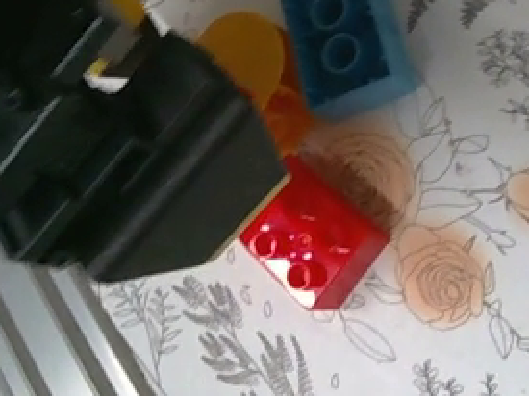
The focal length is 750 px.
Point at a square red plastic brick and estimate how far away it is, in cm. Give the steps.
Location: (310, 235)
Endpoints: (274, 276), (342, 198)
Size in the image = sqrt((342 - 274)^2 + (276 - 198)^2) = 103 px
Actual size ≈ 3.3 cm
Distance from the camera = focal length * actual size / size in the image = 750 * 3.3 / 103 = 24.0 cm
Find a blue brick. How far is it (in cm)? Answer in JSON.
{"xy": [337, 2], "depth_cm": 24.7}
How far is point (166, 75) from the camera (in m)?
0.17
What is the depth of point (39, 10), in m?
0.16
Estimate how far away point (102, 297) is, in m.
0.31
